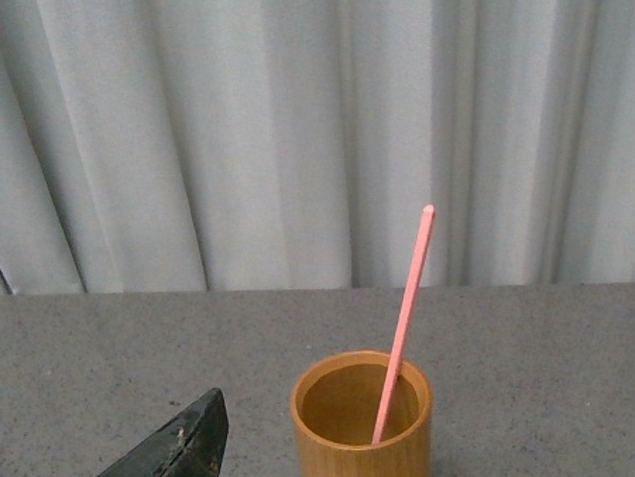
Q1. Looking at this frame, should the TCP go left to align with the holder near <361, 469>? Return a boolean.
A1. True

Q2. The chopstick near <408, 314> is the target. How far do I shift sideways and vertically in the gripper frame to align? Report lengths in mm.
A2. Left 4 millimetres, then down 119 millimetres.

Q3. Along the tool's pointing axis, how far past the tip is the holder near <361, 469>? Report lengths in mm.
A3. 128 millimetres.

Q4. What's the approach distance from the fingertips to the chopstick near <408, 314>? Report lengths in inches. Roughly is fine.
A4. 8 inches.

